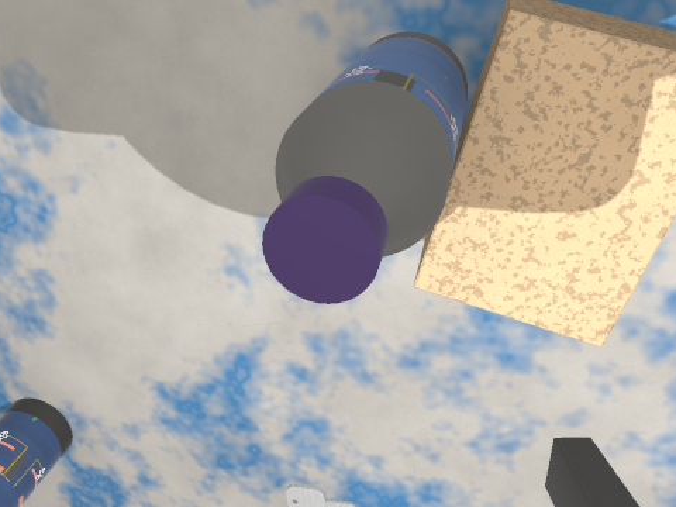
From where the camera sits, does the bottle @ (366,168) lie nearer than the box @ (575,164)? True or false? true
From the camera's point of view, is pixel (249,41) more than 67 centimetres away? True or false? false
how far away is pixel (568,314) from the camera in this shot
(in centimeters) 26.4
How far is pixel (264,19) located from pixel (261,57) in centimeters? 1.7
Pixel (637,351) or the key @ (311,497): which one is nearer the camera? pixel (637,351)
